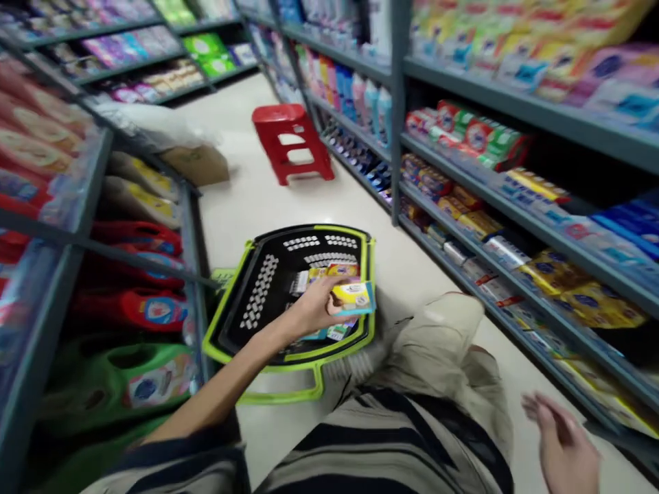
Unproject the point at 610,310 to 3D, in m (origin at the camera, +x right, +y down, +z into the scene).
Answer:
(0.510, 0.159, 0.268)

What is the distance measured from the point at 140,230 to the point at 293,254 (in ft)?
2.23

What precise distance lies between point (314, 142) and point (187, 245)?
0.96m

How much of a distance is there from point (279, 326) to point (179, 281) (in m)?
0.75

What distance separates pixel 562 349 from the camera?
0.45m

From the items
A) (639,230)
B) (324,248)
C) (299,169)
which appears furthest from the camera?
(299,169)

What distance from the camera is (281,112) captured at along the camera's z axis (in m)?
1.23

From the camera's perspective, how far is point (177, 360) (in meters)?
0.78

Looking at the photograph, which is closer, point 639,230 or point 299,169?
point 639,230

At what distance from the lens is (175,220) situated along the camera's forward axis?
1.22m

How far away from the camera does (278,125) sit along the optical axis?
1.23 m

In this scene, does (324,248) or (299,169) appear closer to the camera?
(324,248)

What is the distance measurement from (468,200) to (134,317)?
107.0 centimetres

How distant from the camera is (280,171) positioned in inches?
57.11

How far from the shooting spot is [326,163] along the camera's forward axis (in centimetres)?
140.9

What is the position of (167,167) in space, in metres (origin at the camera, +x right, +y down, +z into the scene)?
(-0.856, -0.591, 1.512)

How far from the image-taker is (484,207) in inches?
20.65

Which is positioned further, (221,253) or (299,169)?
(221,253)

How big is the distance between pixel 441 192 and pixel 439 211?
0.08 m

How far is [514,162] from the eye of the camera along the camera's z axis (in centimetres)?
36.7

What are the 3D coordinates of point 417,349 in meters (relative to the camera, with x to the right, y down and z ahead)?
(0.192, 0.302, 0.437)

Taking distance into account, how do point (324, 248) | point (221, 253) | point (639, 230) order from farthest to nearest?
point (221, 253)
point (324, 248)
point (639, 230)

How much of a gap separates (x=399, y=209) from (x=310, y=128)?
2.851ft
